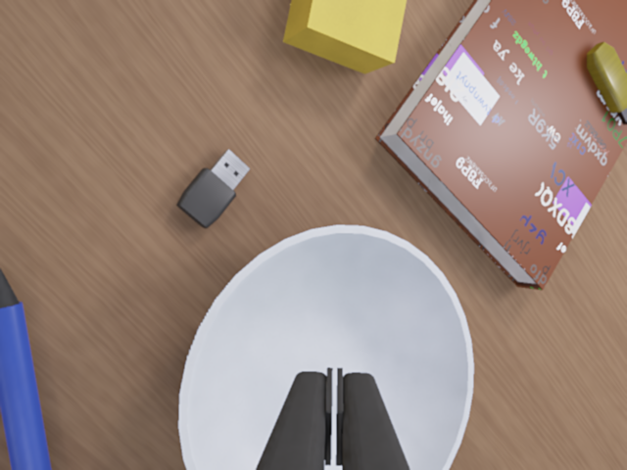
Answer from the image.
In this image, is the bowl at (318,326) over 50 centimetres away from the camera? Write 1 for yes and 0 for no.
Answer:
0
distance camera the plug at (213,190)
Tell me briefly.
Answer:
The camera is separated from the plug at (213,190) by 24.4 centimetres.
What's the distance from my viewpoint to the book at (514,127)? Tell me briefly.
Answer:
The distance from the camera to the book at (514,127) is 30.3 centimetres.
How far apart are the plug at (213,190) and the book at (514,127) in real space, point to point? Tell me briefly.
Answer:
The book at (514,127) lies at a distance from the plug at (213,190) of about 15.5 centimetres.
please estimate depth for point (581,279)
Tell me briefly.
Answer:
Along the camera's viewing axis, point (581,279) is 35.5 centimetres out.
